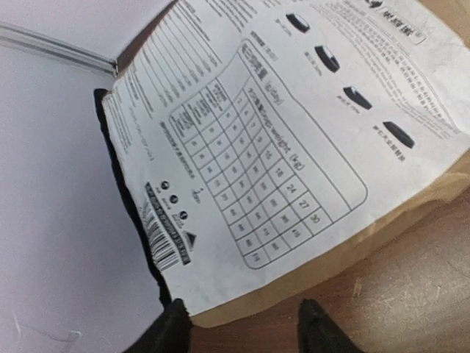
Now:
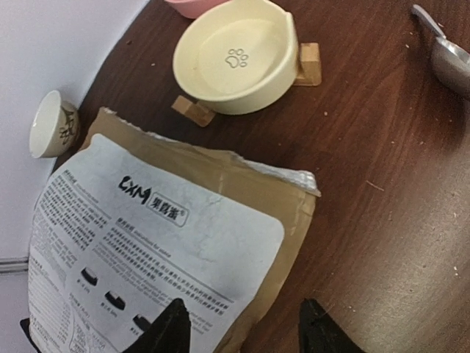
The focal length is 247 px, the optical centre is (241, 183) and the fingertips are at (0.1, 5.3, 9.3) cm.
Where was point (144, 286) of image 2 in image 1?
[373, 62]
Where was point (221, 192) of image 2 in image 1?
[464, 42]
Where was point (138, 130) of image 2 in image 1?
out of view
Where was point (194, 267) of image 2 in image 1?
[432, 78]
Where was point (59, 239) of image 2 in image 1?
out of view
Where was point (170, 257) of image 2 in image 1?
[408, 55]
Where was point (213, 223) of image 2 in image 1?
[452, 58]
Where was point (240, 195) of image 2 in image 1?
out of view
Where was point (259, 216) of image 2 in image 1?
out of view
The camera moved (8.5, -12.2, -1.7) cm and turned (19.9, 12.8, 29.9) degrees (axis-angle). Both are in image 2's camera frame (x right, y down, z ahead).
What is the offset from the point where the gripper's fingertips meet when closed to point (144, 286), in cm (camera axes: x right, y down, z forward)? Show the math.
In image 1: (373, 62)
Lens distortion: too large to triangulate
Estimated depth ≈ 15.2 cm
Right of the camera ≈ -6.7 cm
Down from the camera ≈ 7.1 cm
From the fingertips = (right, down, depth) - fingertips = (-6.7, 7.1, 15.2) - (0.1, 5.3, 9.3) = (-6.8, 1.8, 5.9) cm
Between the fingers? no
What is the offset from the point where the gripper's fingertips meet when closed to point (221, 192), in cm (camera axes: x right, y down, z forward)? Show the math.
In image 1: (464, 42)
Lens distortion: too large to triangulate
Estimated depth ≈ 17.7 cm
Right of the camera = (x - centre x) × depth / focal length = (221 - 241) × 17.7 / 247 = -1.4 cm
Down from the camera = (y - centre y) × depth / focal length = (192 - 183) × 17.7 / 247 = 0.6 cm
From the fingertips = (right, down, depth) - fingertips = (-1.4, 0.6, 17.7) - (0.1, 5.3, 9.3) = (-1.5, -4.7, 8.4) cm
Between the fingers? no
